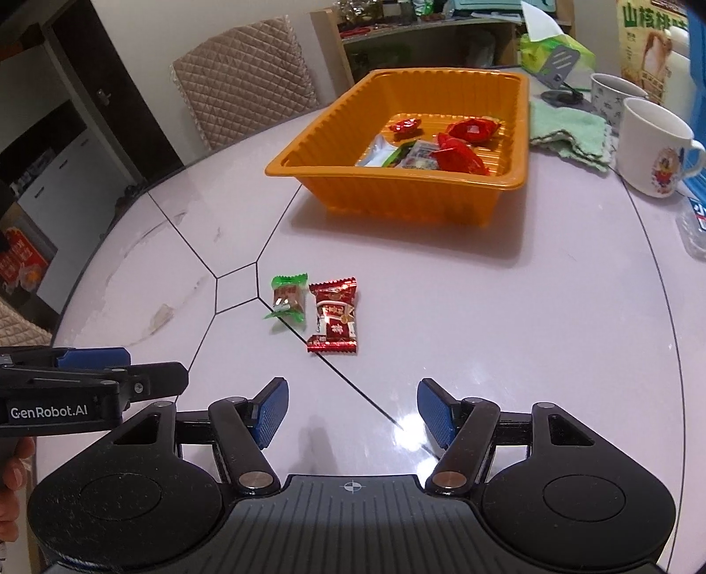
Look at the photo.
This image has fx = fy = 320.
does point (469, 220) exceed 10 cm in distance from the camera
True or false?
true
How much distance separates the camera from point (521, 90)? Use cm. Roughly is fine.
roughly 26 cm
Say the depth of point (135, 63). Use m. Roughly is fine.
roughly 0.81 m
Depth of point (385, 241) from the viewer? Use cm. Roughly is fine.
roughly 27 cm
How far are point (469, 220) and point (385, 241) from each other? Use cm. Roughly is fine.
roughly 7 cm
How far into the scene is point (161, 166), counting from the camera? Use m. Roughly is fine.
roughly 2.50 m
